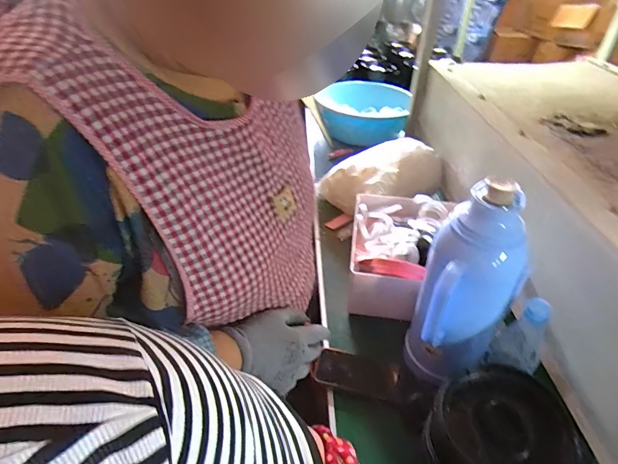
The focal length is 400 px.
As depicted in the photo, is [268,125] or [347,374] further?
[347,374]

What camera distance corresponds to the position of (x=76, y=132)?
0.295m

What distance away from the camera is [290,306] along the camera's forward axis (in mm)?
540

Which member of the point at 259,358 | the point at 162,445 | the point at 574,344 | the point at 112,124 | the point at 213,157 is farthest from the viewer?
the point at 574,344

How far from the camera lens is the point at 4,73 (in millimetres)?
277

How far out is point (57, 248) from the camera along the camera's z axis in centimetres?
31.4

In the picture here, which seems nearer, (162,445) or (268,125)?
(162,445)

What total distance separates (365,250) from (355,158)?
347mm

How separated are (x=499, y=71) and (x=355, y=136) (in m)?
0.488

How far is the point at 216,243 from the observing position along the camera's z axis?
0.397 meters

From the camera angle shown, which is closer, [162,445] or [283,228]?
[162,445]

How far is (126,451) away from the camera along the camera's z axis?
0.515 ft

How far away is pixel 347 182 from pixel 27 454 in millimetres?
972

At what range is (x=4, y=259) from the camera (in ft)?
0.958

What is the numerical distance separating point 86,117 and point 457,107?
1024 mm

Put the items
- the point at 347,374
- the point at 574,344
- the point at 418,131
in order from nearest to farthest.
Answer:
the point at 574,344 → the point at 347,374 → the point at 418,131

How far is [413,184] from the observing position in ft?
3.554

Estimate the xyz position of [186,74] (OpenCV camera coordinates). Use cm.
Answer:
(-11.3, -14.5, 36.7)

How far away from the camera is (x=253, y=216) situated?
17.13 inches

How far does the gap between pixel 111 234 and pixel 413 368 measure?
1.786 ft

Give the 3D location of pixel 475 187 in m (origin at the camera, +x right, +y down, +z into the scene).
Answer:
(0.228, -0.062, 0.540)

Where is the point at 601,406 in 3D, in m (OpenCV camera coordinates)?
(0.401, 0.239, 0.537)

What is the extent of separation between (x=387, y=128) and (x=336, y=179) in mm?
442
